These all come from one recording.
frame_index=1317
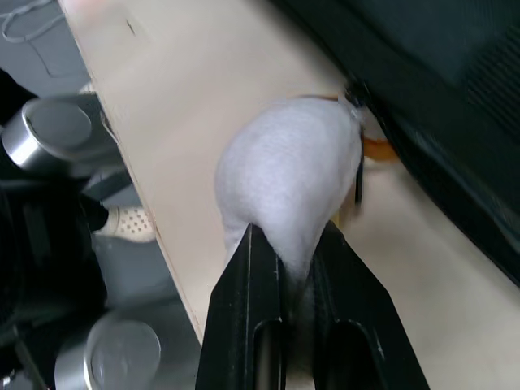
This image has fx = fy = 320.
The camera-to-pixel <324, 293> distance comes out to 0.062 m.
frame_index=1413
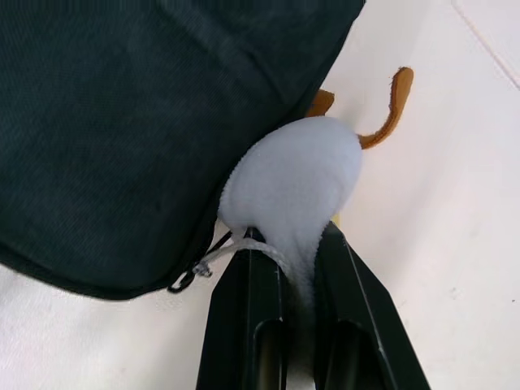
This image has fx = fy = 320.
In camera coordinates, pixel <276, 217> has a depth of 0.075 m.
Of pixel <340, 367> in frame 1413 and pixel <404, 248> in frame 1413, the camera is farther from pixel <404, 248> in frame 1413.
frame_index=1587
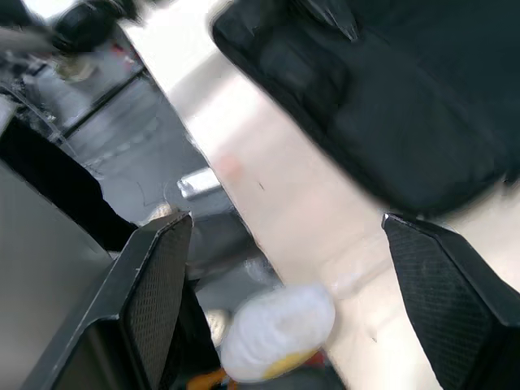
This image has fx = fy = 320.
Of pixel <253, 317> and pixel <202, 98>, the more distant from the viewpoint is pixel <202, 98>.
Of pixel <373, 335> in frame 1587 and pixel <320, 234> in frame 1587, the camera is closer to pixel <373, 335> in frame 1587.
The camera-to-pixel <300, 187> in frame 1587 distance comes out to 0.278 m.
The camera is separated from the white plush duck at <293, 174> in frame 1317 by 0.073 m.
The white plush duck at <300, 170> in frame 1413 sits 0.080 m from the camera.
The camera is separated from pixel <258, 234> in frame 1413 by 0.074 m.
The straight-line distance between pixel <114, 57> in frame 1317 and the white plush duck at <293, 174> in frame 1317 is 0.172 m.
